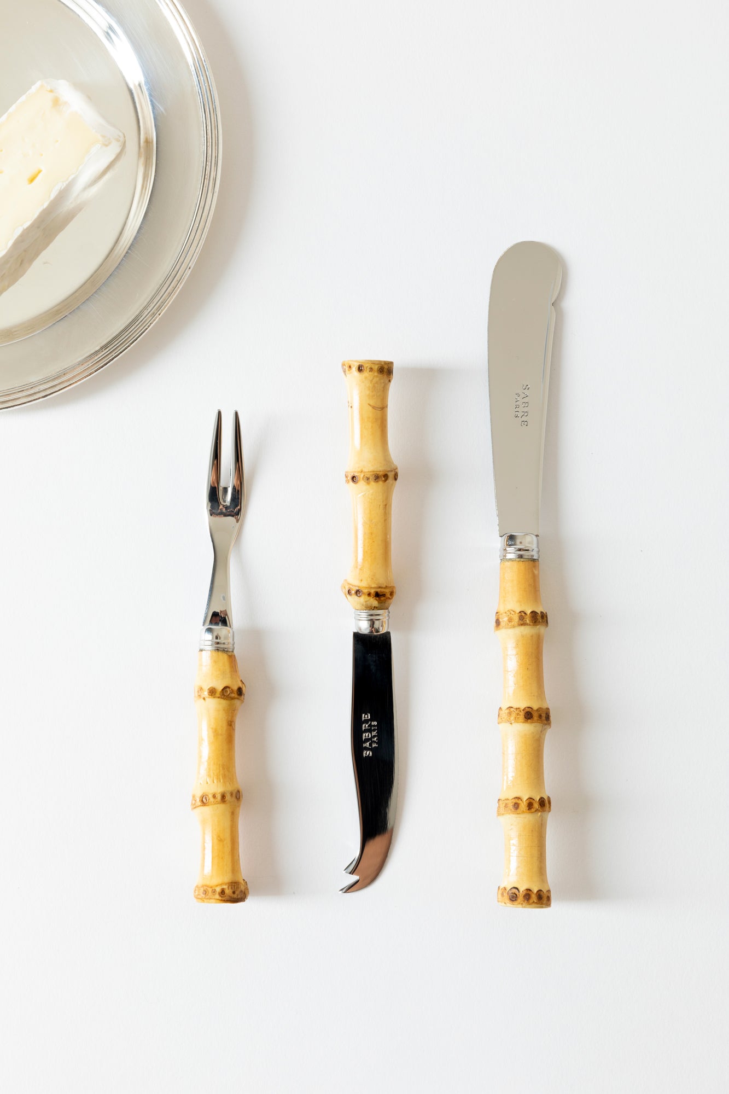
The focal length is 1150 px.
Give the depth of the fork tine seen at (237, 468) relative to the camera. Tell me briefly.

361 millimeters or so.

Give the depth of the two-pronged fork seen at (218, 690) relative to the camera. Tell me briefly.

345 millimeters or so.

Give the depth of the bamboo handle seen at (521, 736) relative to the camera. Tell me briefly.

346 millimeters or so.

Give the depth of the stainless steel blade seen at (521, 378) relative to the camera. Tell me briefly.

364 millimeters or so.

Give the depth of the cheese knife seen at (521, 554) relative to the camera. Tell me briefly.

355 millimeters or so.

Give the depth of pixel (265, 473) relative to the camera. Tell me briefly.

366 millimeters or so.

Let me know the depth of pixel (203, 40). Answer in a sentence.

Pixel (203, 40) sits about 371 millimeters away.

